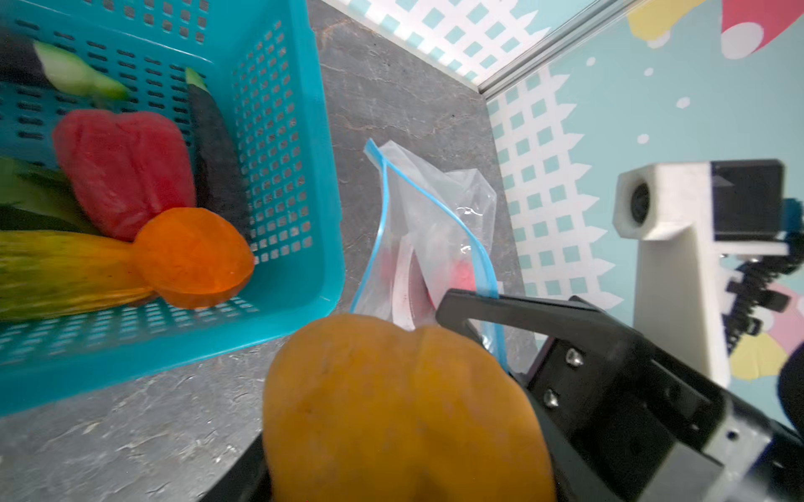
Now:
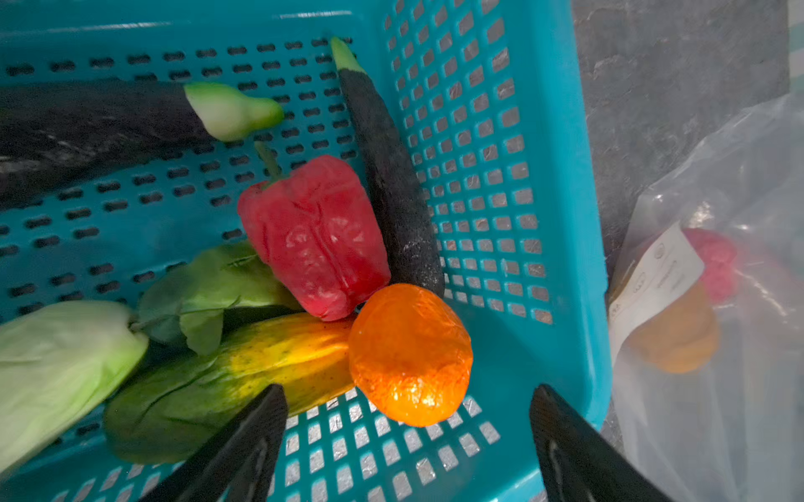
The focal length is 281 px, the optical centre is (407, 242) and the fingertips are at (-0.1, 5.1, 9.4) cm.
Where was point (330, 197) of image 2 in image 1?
[150, 130]
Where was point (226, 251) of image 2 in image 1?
[26, 164]
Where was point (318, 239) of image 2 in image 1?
[129, 153]
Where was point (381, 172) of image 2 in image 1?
[206, 148]
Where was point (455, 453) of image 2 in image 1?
[215, 316]
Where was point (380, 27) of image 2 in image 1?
[229, 74]
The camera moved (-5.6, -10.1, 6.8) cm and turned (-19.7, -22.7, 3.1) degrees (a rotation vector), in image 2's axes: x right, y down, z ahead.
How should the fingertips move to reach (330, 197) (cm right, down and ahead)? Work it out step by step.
Match in image 1: (150, 130)
Lens distortion: small
Corrected for the turn = (150, 130) rotated by (19.7, 22.7, -3.1) degrees = (273, 55)
Disparity in y = 55 - 197 = -142 px
Pixels from centre = 55 - 242 = -187 px
Depth = (focal length * move down - pixels from centre * move ahead) / disparity = (281 * (-10.1) - (-187) * 6.8) / (-142) = (-2838.1 - (-1271.6)) / (-142) = -1566.5 / (-142) = 11.0 cm
Right of the camera = (x - centre x) * depth / focal length = (330 - 407) * 11.0 / 281 = -3.0 cm
Down from the camera = (y - centre y) * depth / focal length = (197 - 242) * 11.0 / 281 = -1.8 cm
Offset = (right, down, depth) - fingertips = (-3.0, -1.8, 11.0) - (-0.1, 5.1, 9.4) = (-2.9, -6.9, 1.6) cm
Would the fingertips close on that exact spot? no
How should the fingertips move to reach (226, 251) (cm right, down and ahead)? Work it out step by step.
Match in image 1: (26, 164)
Lens distortion: small
Corrected for the turn = (26, 164) rotated by (19.7, 22.7, -3.1) degrees = (210, 108)
Disparity in y = 108 - 251 = -143 px
Pixels from centre = 108 - 242 = -134 px
Depth = (focal length * move down - pixels from centre * move ahead) / disparity = (281 * (-10.1) - (-134) * 6.8) / (-143) = (-2838.1 - (-911.2)) / (-143) = -1926.9 / (-143) = 13.5 cm
Right of the camera = (x - centre x) * depth / focal length = (226 - 407) * 13.5 / 281 = -8.7 cm
Down from the camera = (y - centre y) * depth / focal length = (251 - 242) * 13.5 / 281 = 0.4 cm
Offset = (right, down, depth) - fingertips = (-8.7, 0.4, 13.5) - (-0.1, 5.1, 9.4) = (-8.6, -4.7, 4.1) cm
Would the fingertips close on that exact spot? no
